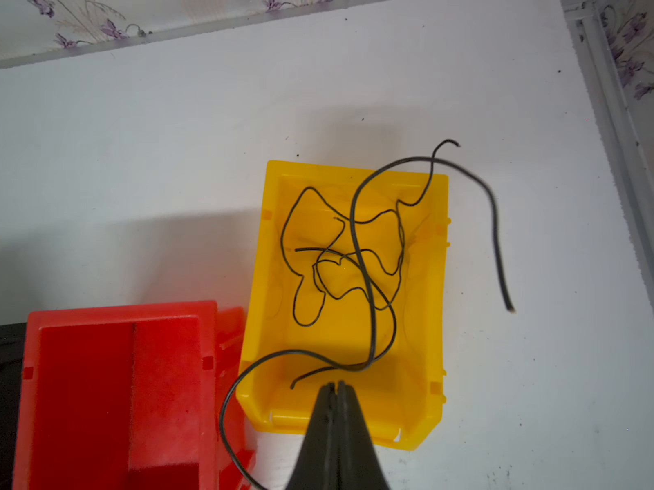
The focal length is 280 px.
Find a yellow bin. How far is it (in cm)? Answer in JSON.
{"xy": [425, 340], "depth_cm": 16.9}
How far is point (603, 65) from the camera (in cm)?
31.1
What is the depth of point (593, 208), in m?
0.253
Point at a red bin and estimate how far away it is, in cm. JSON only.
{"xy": [114, 381], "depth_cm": 21.8}
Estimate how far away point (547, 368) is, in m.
0.236
